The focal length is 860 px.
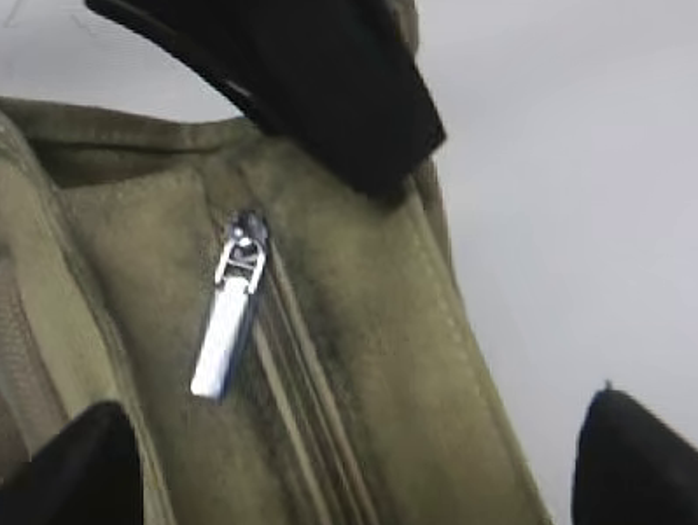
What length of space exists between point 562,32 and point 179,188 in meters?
0.337

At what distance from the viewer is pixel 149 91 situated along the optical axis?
40.4 cm

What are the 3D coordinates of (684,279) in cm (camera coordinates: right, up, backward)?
(15.8, -0.8, -40.1)

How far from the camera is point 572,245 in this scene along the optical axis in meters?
0.404

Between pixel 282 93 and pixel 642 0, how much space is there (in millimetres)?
374

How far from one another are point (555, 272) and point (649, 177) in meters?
0.076

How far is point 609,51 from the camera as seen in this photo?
0.456 metres

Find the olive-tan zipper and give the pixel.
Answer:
(315,447)

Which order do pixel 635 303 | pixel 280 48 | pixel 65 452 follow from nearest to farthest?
1. pixel 65 452
2. pixel 280 48
3. pixel 635 303

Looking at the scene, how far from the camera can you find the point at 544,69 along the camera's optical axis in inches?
17.60

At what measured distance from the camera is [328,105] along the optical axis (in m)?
0.161

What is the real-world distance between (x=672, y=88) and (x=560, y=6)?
0.243ft

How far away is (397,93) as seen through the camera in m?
0.160

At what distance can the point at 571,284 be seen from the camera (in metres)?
0.395

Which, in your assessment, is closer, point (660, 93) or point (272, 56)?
point (272, 56)

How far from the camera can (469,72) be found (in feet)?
1.451

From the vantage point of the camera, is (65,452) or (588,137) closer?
(65,452)

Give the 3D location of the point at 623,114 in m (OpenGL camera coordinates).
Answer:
(0.141, 0.076, -0.440)
